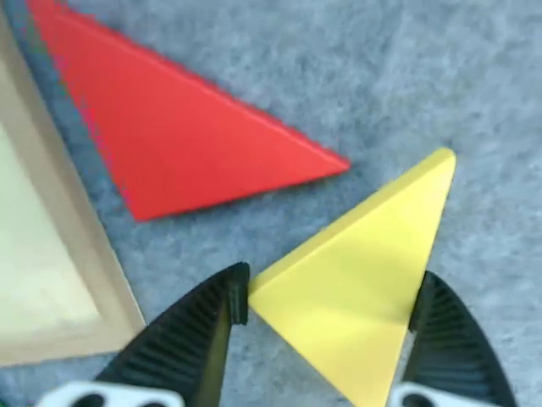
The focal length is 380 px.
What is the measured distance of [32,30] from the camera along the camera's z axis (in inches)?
4.18

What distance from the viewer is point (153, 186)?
11.4cm

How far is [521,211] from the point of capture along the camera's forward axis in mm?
122

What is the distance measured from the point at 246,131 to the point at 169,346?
0.191 ft

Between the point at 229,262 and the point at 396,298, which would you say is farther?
the point at 229,262

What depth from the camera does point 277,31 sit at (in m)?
0.10

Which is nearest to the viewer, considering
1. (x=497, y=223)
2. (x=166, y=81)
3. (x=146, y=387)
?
(x=146, y=387)

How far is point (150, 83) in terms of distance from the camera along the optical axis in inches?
4.04

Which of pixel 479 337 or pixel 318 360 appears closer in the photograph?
pixel 479 337

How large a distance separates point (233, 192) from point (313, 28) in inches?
2.00

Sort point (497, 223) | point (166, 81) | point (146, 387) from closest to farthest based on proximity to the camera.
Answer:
point (146, 387) < point (166, 81) < point (497, 223)

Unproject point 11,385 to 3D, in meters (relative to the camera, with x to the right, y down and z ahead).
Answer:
(-0.114, 0.077, 0.161)

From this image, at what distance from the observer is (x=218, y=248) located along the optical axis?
131 mm

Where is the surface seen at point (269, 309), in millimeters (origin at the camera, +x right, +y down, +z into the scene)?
(-3, 32, 115)

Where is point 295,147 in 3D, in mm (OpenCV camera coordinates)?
(5, -16, 108)

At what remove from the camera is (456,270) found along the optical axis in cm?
13.1

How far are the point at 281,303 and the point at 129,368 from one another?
0.155 ft

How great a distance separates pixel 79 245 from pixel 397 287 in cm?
10.0

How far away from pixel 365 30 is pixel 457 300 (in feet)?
0.25

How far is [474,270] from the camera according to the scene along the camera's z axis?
0.430ft

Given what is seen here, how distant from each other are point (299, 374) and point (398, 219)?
3.26 inches

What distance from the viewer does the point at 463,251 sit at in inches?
5.06

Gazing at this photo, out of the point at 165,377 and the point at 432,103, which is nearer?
the point at 165,377
